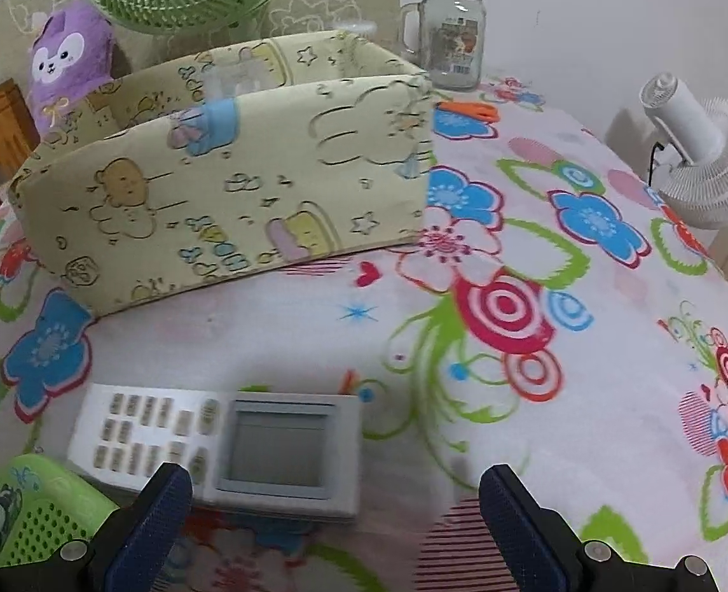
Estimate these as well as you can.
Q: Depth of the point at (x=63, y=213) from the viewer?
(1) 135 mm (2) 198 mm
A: 1
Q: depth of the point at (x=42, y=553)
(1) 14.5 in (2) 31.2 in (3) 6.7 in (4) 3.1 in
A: 4
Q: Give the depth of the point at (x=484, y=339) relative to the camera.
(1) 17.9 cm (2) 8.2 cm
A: 1
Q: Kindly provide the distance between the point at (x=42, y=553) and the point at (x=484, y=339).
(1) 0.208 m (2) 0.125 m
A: 1
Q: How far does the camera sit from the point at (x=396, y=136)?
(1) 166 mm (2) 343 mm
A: 1
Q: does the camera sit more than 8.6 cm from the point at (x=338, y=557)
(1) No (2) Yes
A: 2
